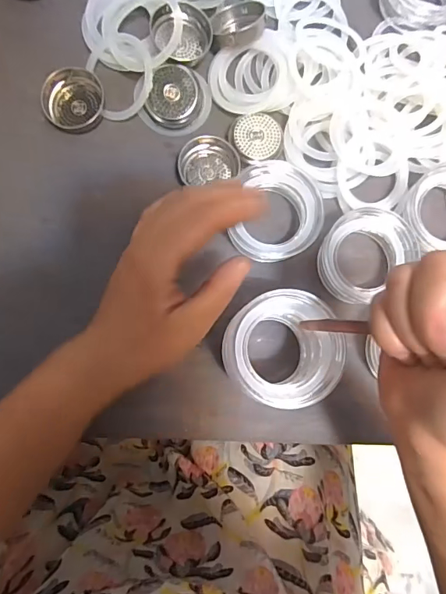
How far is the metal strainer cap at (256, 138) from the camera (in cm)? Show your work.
Opposite edges: (228, 138), (283, 138)
Real size ≈ 4.2 cm
Size in the image = 283 - 228 = 55 px
Focal length ≈ 440 px
Distance from the camera = focal length × real size / size in the image = 440 × 4.2 / 55 = 33.6 cm
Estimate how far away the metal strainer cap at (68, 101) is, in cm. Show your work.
Opposite edges: (73, 67), (73, 134)
Real size ≈ 4.9 cm
Size in the image = 134 - 67 = 67 px
Distance from the camera = focal length × real size / size in the image = 440 × 4.9 / 67 = 32.2 cm
